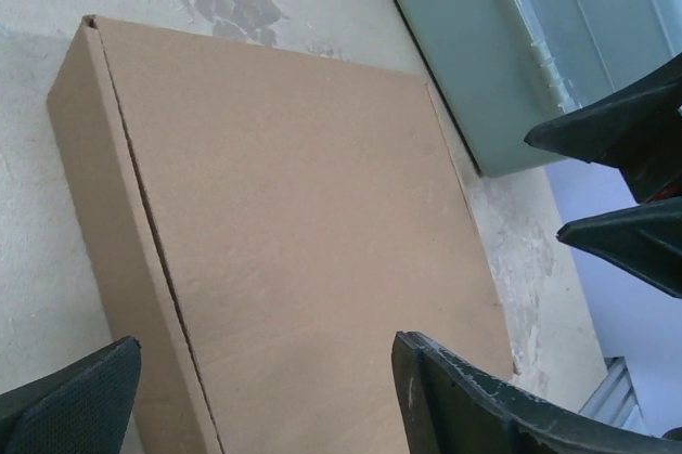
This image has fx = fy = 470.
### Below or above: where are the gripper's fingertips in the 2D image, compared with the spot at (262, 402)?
above

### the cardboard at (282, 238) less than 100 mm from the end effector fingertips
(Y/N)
Y

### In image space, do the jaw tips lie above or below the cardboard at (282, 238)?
below

